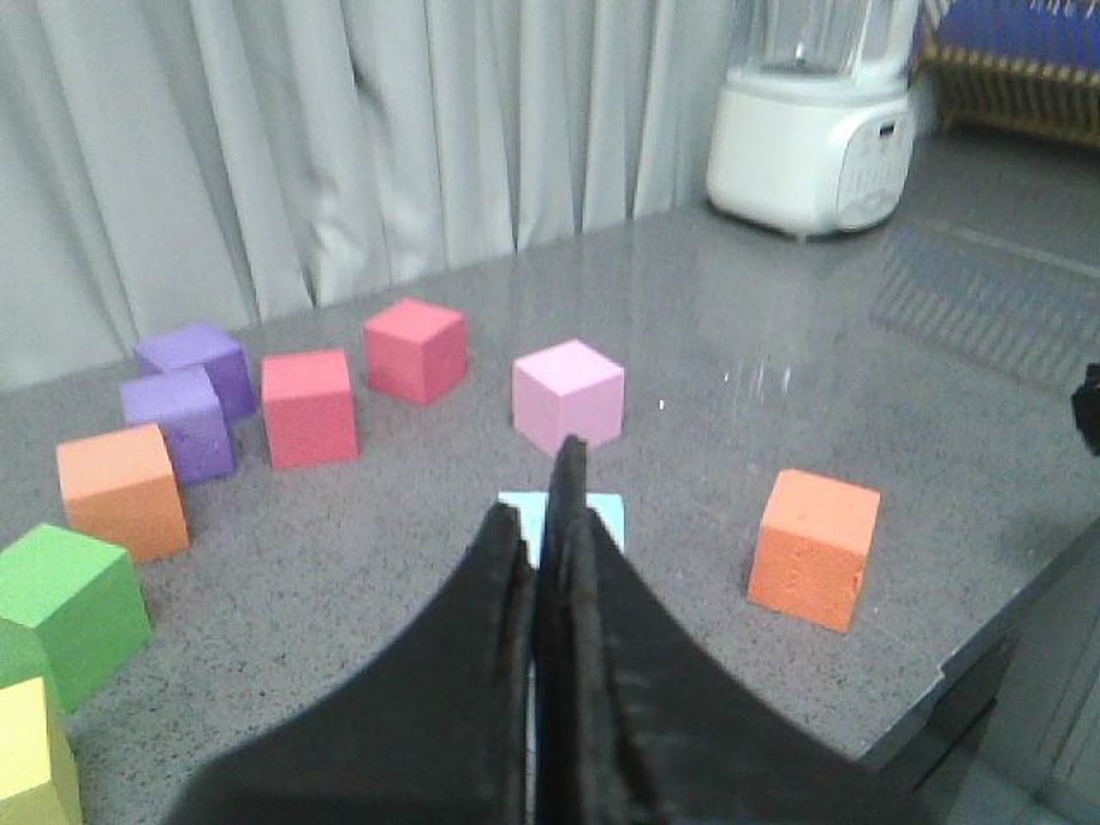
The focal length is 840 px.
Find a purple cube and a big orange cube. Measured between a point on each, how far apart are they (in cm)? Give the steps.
Purple cube: at (177, 399), depth ≈ 58.4 cm
Big orange cube: at (818, 519), depth ≈ 48.6 cm
Offset across the image ≈ 41.6 cm
Depth offset = 58.4 - 48.6 = 9.8 cm
Total distance = sqrt(offset across the image^2 + depth offset^2) = sqrt(41.6^2 + 9.8^2) = 42.7 cm
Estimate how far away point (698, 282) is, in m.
0.929
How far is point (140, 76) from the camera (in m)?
0.668
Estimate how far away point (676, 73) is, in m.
1.042
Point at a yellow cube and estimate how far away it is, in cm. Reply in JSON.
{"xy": [47, 774], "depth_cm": 33.5}
